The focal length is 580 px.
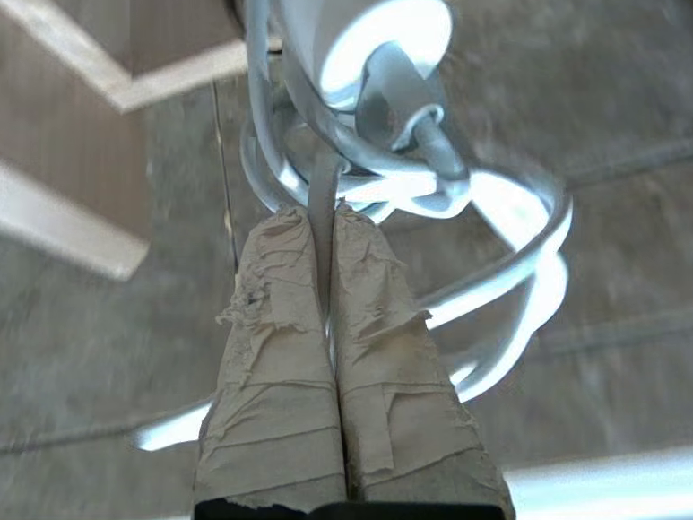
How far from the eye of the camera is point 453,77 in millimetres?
373

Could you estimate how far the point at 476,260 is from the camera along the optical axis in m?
0.343

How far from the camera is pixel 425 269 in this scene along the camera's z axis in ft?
1.141

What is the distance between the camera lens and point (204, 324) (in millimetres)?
360

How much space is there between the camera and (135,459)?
0.346 metres

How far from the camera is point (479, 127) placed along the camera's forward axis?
0.363m

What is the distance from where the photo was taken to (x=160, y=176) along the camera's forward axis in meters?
0.395
